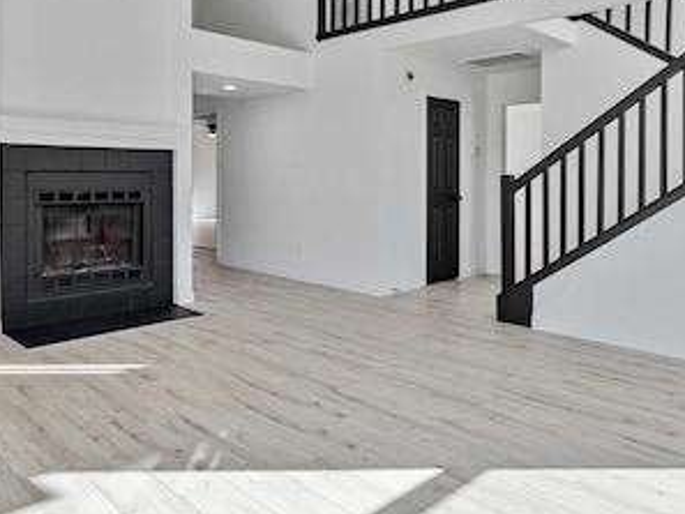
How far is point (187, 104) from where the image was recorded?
220 inches

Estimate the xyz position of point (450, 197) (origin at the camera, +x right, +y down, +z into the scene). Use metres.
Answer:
(1.22, -0.72, 7.28)

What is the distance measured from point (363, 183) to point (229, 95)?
2262 mm

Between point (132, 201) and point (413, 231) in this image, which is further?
point (413, 231)

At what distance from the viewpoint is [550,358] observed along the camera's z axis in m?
4.34

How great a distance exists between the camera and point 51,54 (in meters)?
4.74

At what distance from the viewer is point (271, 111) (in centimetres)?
735

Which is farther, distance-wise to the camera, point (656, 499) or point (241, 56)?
point (241, 56)

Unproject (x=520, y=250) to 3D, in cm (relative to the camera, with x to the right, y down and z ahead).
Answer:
(207, -13, 759)

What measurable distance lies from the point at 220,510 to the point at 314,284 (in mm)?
4562

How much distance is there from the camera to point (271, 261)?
7540mm

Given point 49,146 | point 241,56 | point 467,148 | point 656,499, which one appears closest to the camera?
point 656,499

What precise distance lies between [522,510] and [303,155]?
5.13 metres

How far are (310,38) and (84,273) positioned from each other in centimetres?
353

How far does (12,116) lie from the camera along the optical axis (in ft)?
14.8

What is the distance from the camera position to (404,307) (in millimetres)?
5860

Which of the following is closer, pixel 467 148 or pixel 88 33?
pixel 88 33

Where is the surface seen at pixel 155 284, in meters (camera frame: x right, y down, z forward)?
(-1.66, 0.21, 5.67)

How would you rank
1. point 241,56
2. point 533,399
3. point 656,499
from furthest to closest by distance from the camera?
1. point 241,56
2. point 533,399
3. point 656,499

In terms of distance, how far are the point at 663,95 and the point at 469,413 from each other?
279 cm

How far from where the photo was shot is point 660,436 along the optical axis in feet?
10.3

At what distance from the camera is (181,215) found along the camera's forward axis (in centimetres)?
573

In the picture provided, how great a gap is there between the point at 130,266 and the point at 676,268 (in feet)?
13.9
